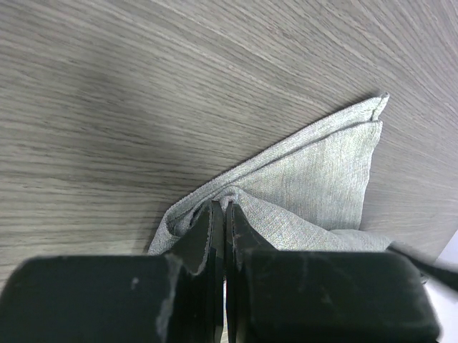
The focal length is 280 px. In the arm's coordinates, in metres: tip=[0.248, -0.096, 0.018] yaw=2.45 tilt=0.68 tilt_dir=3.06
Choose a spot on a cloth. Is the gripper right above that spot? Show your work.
Cloth: at (298, 192)
Spot straight below the gripper: (214, 199)
Error right in the picture ≈ 0.066 m
Error up in the picture ≈ -0.017 m (as if seen from straight overhead; perspective puts the point's pixel above the landing spot)
Picture right, in the arm's axes = (cos(yaw), sin(yaw)) = (cos(2.45), sin(2.45)) = (-0.770, 0.638)
Picture up, in the arm's axes = (-sin(yaw), cos(yaw)) = (-0.638, -0.770)
Move = error right · picture right + error up · picture up = 0.066 · (-0.770, 0.638) + (-0.017) · (-0.638, -0.770) = (-0.040, 0.055) m
Target = tip + move = (0.248, -0.096) + (-0.040, 0.055) = (0.208, -0.041) m
Distance to move = √((-0.040)² + 0.055²) = 0.068 m
Lined up (within 0.02 m)? 0.068 ≥ 0.02, so no
